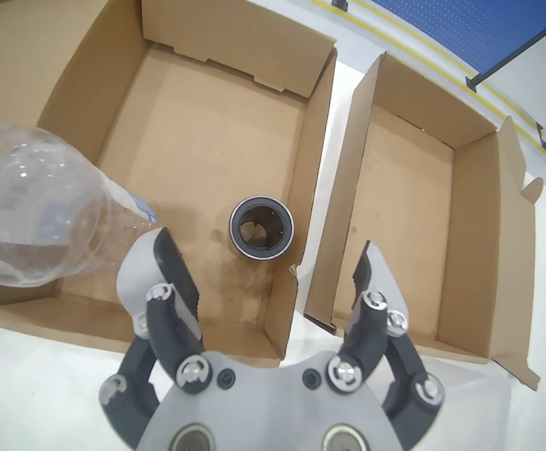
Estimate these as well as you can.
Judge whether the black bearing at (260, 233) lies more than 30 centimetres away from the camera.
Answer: Nope.
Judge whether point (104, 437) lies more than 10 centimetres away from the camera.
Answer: Yep.
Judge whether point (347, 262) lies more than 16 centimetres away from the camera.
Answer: Yep.
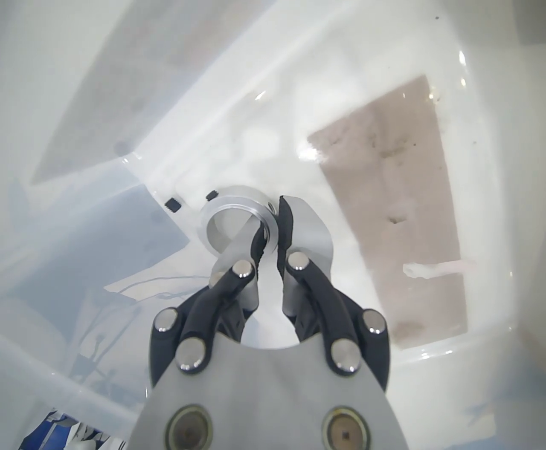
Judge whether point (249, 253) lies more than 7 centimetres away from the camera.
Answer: Yep.
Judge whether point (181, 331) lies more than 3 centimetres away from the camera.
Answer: Yep.
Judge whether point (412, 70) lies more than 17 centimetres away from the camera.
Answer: Nope.
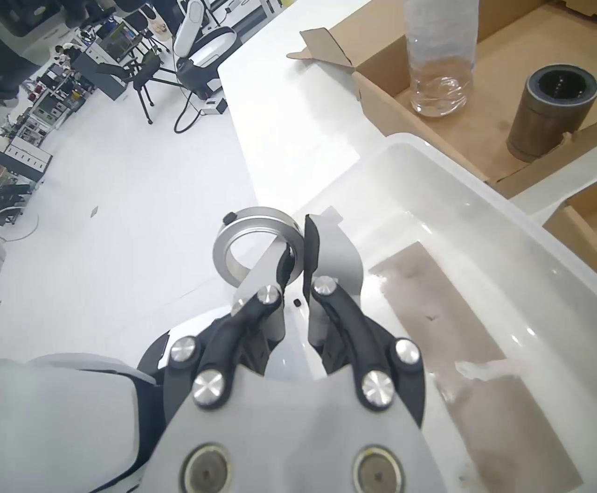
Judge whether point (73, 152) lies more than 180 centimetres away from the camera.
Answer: Yep.
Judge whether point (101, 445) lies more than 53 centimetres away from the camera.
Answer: Nope.
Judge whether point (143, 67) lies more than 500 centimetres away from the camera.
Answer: Nope.
